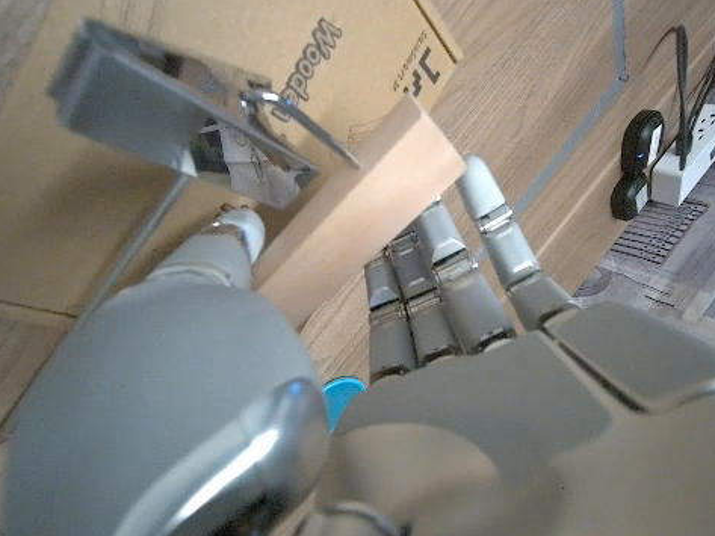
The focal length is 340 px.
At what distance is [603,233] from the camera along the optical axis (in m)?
0.504

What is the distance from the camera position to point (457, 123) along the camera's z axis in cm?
28.7

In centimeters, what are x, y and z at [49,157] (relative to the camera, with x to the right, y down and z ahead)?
(-10.8, -3.6, 13.6)

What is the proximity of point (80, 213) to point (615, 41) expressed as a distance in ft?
1.584

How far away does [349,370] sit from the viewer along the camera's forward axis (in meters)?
0.350

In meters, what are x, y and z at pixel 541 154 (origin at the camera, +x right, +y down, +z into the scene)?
(0.207, -0.117, 0.356)

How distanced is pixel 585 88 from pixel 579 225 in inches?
7.27

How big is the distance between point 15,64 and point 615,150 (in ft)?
1.868

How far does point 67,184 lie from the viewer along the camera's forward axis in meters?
0.141

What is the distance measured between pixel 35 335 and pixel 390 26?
24.7 cm

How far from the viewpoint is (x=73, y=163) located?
139 millimetres

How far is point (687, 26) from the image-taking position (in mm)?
392

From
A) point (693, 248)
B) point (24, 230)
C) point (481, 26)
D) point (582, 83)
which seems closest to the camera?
point (24, 230)

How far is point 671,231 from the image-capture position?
1.617ft

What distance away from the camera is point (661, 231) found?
0.503 metres

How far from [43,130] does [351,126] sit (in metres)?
0.117

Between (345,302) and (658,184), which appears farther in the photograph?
(658,184)

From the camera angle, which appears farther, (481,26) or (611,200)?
(611,200)

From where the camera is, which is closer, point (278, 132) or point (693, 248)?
point (278, 132)

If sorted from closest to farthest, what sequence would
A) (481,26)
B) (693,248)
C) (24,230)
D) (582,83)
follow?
1. (24,230)
2. (481,26)
3. (582,83)
4. (693,248)

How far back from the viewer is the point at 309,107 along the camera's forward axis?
0.166 m

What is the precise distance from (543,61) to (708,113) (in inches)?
17.29

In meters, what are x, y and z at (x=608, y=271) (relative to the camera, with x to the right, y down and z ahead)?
(0.429, 0.005, 0.525)
